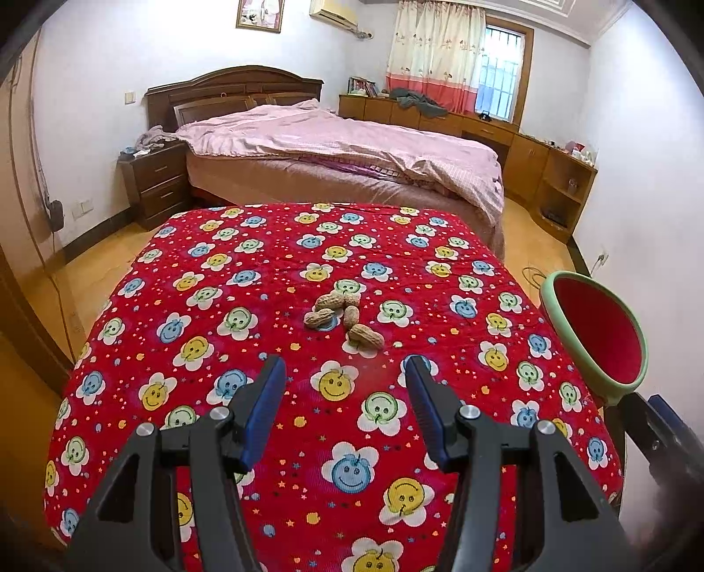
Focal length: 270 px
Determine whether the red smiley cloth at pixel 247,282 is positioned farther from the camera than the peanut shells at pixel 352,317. Yes.
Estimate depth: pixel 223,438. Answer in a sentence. Relative to the camera, pixel 223,438 sits at a depth of 66 mm.
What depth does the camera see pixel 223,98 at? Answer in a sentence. The estimated depth of pixel 223,98 from the camera is 1625 mm.
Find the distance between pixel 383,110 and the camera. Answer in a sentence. The photo places pixel 383,110 at a depth of 2805 mm.
